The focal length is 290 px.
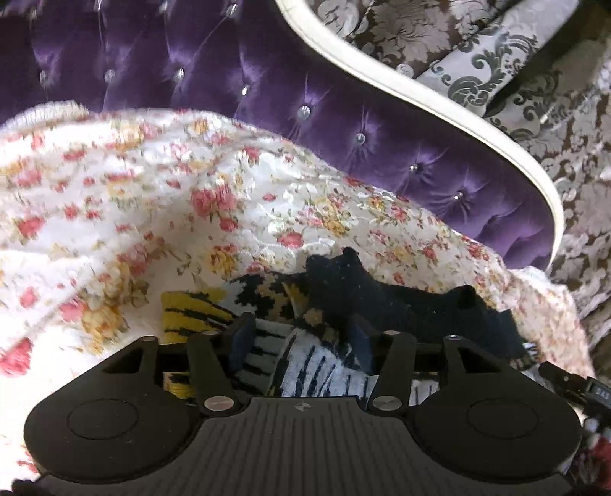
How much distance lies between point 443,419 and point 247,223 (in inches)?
7.92

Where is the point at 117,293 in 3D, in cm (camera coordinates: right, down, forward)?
(-9.5, 1.9, 12.5)

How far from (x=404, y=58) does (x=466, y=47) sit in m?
0.102

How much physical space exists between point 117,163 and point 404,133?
368 mm

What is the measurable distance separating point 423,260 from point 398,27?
1.176ft

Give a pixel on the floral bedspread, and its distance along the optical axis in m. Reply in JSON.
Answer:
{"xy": [160, 198], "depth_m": 0.200}

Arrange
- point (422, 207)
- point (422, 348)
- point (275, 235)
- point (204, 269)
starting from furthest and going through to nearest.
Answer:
1. point (422, 207)
2. point (275, 235)
3. point (204, 269)
4. point (422, 348)

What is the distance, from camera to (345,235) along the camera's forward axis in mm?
273

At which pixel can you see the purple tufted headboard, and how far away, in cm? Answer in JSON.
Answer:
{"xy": [343, 114], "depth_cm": 36.4}

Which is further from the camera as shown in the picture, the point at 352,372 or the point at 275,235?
the point at 275,235

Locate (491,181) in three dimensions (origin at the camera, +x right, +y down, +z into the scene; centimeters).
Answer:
(31.8, -12.4, 38.8)

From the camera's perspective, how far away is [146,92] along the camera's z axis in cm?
30.0

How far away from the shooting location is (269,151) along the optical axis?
29.6 centimetres

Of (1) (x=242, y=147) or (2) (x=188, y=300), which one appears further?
(1) (x=242, y=147)

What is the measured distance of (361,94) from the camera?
1.153ft

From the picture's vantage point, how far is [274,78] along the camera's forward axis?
0.332 metres

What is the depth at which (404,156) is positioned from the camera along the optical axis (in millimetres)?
386

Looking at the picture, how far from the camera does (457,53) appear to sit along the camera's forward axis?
0.967ft

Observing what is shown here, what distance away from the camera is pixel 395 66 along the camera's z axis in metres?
0.354
